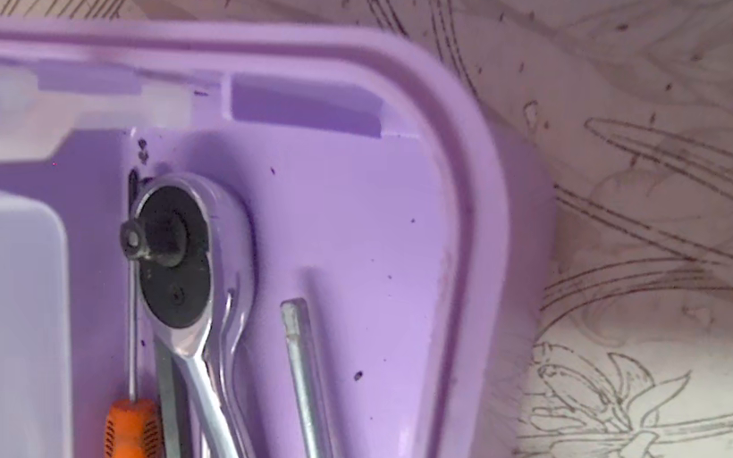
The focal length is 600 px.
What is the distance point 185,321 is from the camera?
0.17 metres

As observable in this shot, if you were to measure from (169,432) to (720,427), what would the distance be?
0.489 ft

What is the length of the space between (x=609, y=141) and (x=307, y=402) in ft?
0.31

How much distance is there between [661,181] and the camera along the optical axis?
13.1 cm

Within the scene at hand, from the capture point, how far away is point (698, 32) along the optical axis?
127mm

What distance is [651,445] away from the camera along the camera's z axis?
133 mm

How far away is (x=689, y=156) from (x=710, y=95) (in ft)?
0.04

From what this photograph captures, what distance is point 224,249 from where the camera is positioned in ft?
0.54

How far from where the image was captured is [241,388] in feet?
0.58

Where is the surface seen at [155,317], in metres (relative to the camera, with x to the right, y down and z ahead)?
(-0.061, 0.024, 0.171)

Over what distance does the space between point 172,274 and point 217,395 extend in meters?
0.03

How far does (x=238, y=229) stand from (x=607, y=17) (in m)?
0.10

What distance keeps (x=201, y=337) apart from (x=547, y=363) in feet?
0.30

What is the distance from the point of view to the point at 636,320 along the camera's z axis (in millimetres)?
134

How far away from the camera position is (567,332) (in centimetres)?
14.2

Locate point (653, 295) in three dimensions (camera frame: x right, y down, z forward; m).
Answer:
(0.063, 0.014, 0.132)

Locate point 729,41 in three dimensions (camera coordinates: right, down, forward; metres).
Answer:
(0.070, -0.033, 0.124)

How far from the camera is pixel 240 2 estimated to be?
18.1cm
